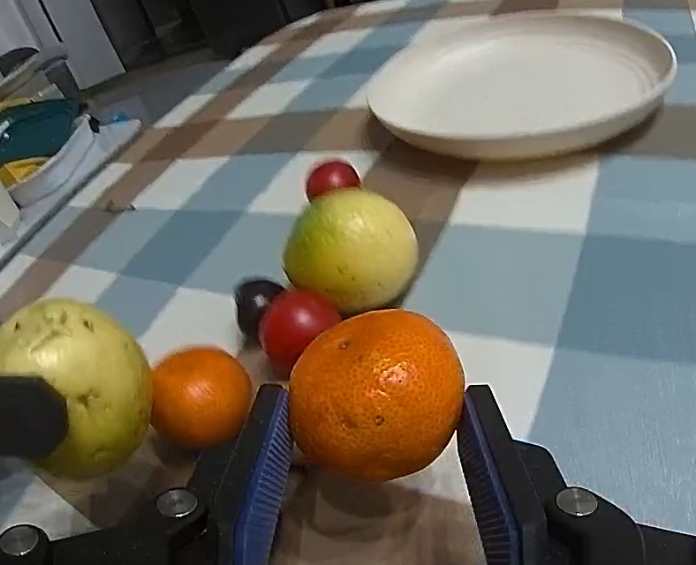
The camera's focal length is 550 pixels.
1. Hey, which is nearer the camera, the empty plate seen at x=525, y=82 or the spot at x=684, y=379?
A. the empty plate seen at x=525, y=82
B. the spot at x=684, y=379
B. the spot at x=684, y=379
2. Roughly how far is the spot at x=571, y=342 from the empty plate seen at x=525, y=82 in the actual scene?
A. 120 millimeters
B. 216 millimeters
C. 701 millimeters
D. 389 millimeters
B. 216 millimeters
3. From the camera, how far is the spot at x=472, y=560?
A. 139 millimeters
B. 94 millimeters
A. 139 millimeters
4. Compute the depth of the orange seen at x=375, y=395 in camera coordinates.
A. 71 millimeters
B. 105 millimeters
B. 105 millimeters
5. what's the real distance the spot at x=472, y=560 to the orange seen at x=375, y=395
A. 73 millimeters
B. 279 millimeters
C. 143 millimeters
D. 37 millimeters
A. 73 millimeters
